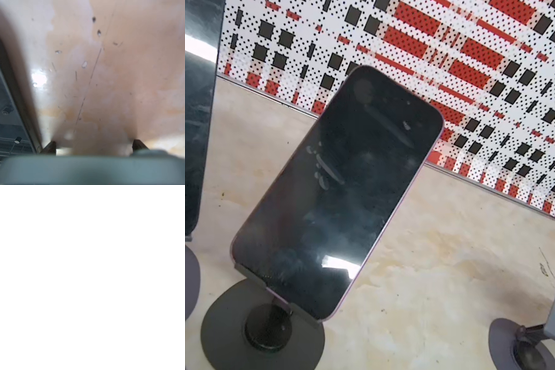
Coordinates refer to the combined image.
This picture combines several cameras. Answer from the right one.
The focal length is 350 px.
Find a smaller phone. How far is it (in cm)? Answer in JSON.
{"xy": [333, 194], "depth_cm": 21.3}
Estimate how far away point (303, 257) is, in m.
0.20
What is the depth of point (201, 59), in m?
0.19
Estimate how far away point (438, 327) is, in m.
0.32
